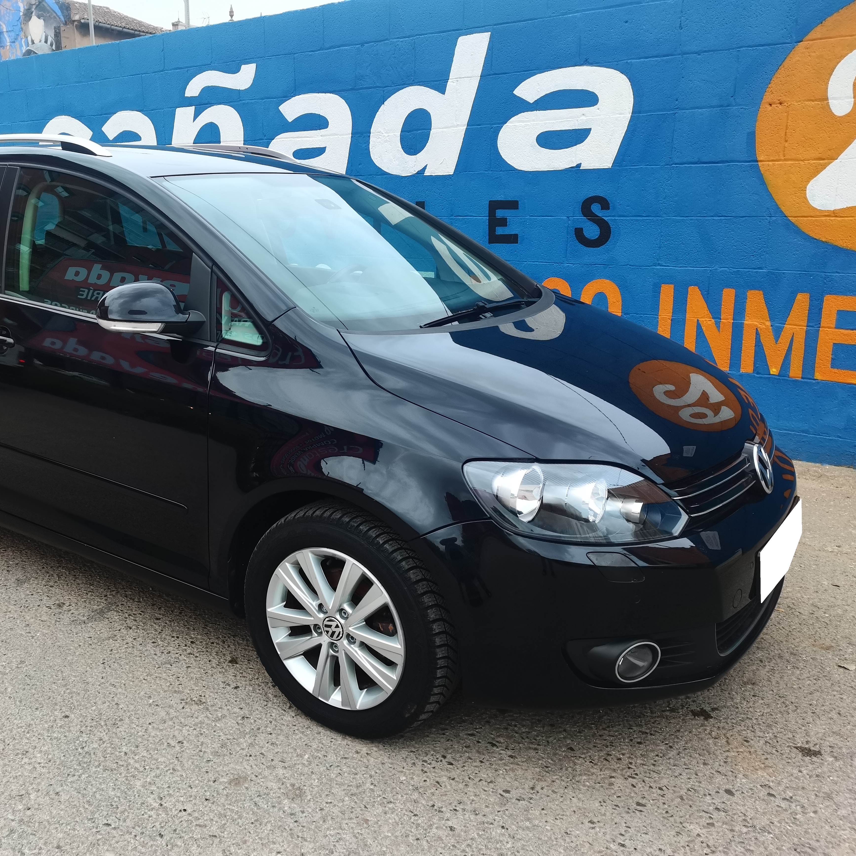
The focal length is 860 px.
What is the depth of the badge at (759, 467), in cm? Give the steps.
Opposite edges: (746, 442), (772, 491)
Real size ≈ 15.1 cm
Size in the image = √((772 - 746)² + (491 - 442)²) = 55 px
Depth = focal length · real size / size in the image = 860 · 15.1 / 55 = 236.1 cm
